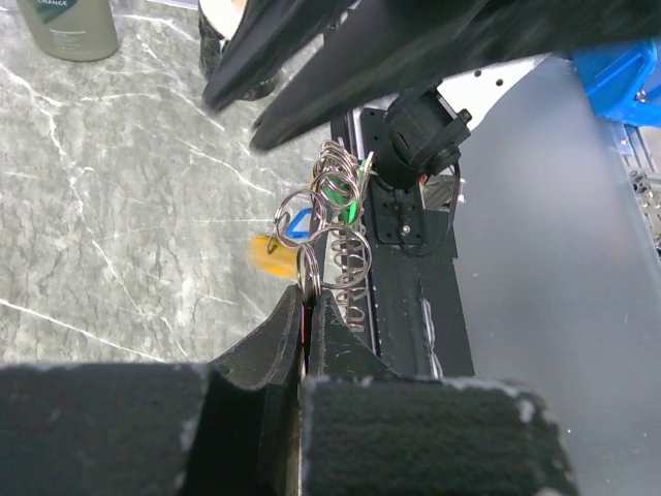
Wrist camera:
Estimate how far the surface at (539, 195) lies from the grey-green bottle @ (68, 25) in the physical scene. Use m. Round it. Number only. 0.64
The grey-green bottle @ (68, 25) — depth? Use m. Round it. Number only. 0.42
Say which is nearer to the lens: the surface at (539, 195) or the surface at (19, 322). surface at (19, 322)
